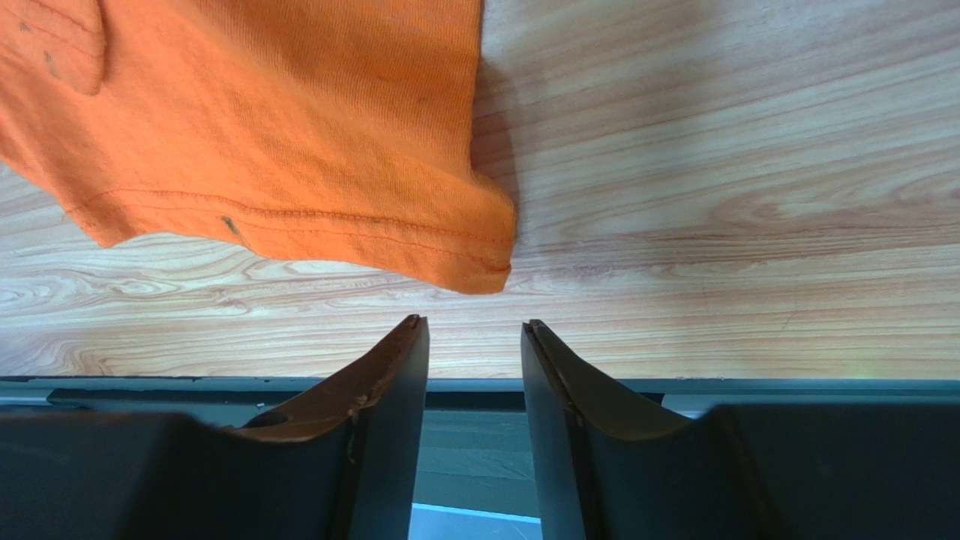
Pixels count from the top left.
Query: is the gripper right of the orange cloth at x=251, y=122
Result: yes
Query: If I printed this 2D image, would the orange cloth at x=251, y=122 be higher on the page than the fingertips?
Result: yes
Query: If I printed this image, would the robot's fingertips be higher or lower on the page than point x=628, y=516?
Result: higher
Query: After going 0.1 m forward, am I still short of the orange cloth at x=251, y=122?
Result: no
